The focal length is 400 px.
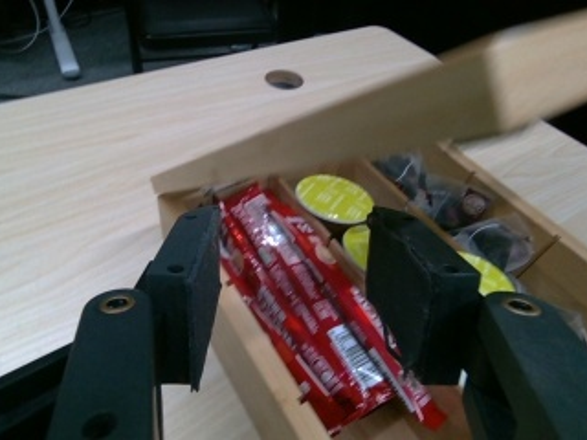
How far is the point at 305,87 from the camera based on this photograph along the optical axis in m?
0.508

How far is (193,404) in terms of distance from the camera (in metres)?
0.239

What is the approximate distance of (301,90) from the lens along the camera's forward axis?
500mm

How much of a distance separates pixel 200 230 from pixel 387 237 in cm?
4.3

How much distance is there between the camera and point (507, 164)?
0.450m

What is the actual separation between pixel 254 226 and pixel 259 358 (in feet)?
0.281

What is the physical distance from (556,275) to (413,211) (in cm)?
10.6

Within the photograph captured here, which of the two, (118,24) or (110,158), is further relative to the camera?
(118,24)

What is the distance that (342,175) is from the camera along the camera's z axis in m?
0.318

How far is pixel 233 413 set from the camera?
0.788ft

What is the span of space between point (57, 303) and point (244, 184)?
0.515ft

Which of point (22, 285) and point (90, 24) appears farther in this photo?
point (90, 24)

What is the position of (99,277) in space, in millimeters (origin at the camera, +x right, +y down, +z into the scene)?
(-144, 43, 286)

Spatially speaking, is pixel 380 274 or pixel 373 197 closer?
pixel 380 274

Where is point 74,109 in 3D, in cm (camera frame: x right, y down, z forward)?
(-23.9, -12.1, 41.6)

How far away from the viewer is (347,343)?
0.211 meters

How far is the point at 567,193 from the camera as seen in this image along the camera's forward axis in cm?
43.0

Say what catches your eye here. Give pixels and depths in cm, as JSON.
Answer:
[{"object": "red sachets", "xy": [305, 303], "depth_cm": 22.2}]
